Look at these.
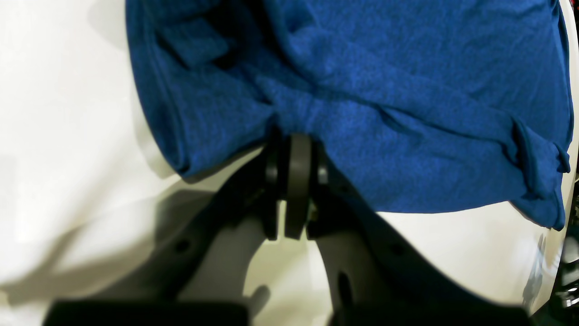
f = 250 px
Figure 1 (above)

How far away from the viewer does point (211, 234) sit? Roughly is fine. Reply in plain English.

Point (211, 234) sits about 6 cm away.

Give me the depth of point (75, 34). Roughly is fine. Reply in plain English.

About 8 cm from the camera.

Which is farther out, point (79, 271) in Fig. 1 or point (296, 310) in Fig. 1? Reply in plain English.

Point (296, 310) in Fig. 1 is more distant.

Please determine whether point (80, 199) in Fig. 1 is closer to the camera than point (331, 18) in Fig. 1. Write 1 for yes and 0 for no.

1

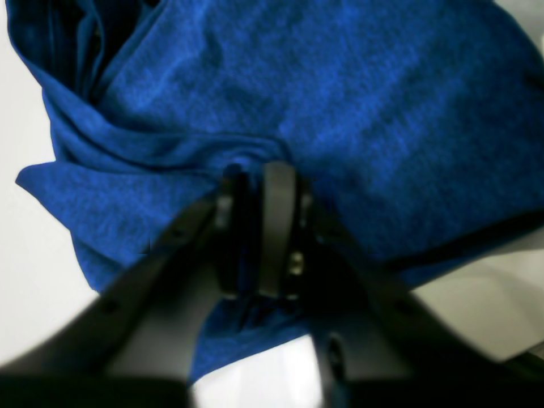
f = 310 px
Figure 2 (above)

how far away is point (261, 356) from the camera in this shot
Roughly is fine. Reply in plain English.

It's about 14 cm away.

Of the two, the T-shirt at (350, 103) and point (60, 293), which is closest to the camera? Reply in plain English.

The closer one is the T-shirt at (350, 103).

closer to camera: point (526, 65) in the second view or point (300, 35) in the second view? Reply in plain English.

Point (526, 65) in the second view is closest.

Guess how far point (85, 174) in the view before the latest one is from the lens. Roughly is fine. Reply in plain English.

About 9 cm.

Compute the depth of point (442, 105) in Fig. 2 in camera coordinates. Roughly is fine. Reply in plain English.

Depth: 10 cm.

